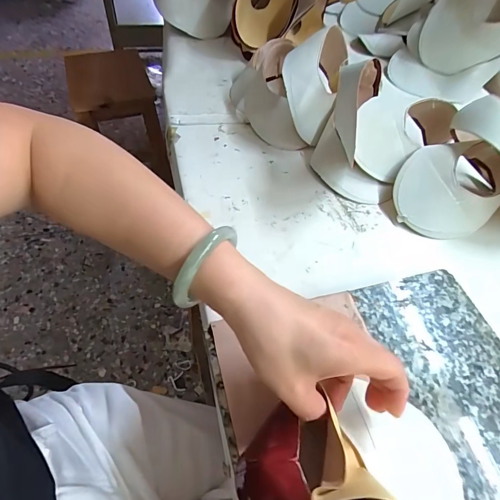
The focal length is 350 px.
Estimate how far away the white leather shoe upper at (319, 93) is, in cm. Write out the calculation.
Opposite edges: (335, 24), (301, 138)
Physical span ~ 18.3 cm
Span in pixels = sqrt((335 - 301)**2 + (138 - 24)**2) = 119 px
Distance = focal length * physical span / span in pixels = 350 * 18.3 / 119 = 53.8 cm
